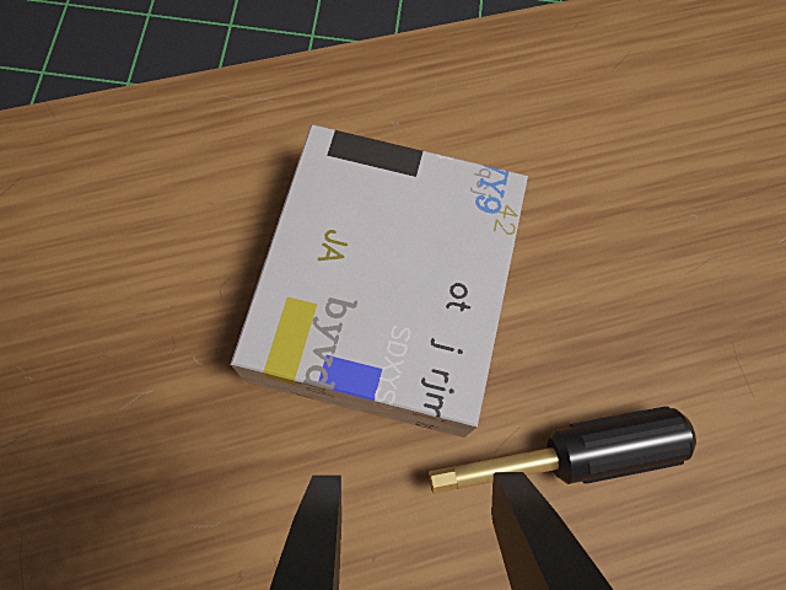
Q1. Forward gap along the gripper's axis between gripper tips and the screwdriver at <590, 451>?
A1. Something like 0.125 meters.

Q2. How far across, left or right, is the screwdriver at <590, 451> from the jaws?
A2. That's 0.079 meters to the right.

Q3. Report the depth value at the box at <385, 282>.
A3. The depth is 0.266 meters.

